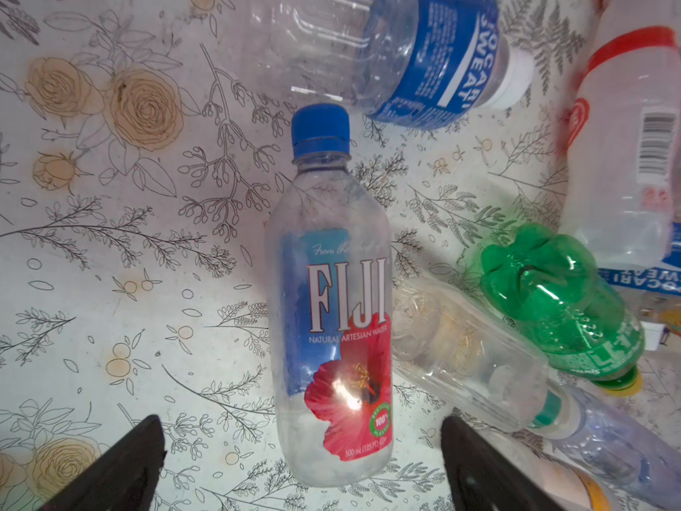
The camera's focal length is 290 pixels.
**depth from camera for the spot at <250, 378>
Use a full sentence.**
The spot at <250, 378> appears at a camera distance of 182 mm.

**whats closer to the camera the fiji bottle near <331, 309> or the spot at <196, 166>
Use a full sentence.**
Out of the fiji bottle near <331, 309> and the spot at <196, 166>, closest to the camera is the fiji bottle near <331, 309>.

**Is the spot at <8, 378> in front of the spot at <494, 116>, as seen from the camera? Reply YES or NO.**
YES

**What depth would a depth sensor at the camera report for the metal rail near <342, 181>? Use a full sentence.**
I can't find the metal rail in this picture.

